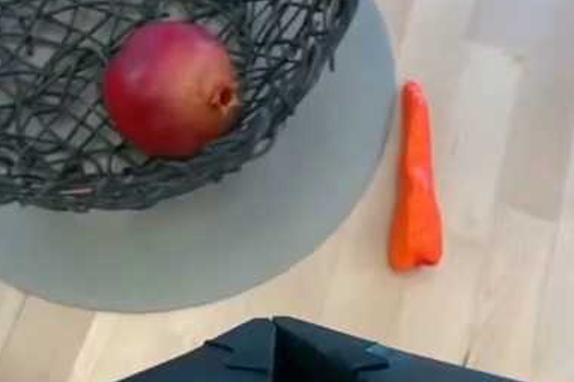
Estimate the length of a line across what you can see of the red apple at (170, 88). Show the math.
Actual span: about 8.2 cm
Edge pixels: (102, 88), (239, 88)
Span in the image = 239 - 102 = 137 px
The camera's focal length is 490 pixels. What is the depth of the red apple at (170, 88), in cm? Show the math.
Depth = focal length * actual span / span in the image = 490 * 8.2 / 137 = 29.3 cm
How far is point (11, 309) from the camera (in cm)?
32.4
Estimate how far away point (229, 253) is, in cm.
33.6
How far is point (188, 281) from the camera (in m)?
0.330
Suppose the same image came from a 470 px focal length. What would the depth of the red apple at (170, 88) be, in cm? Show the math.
Depth = focal length * actual span / span in the image = 470 * 8.2 / 137 = 28.1 cm
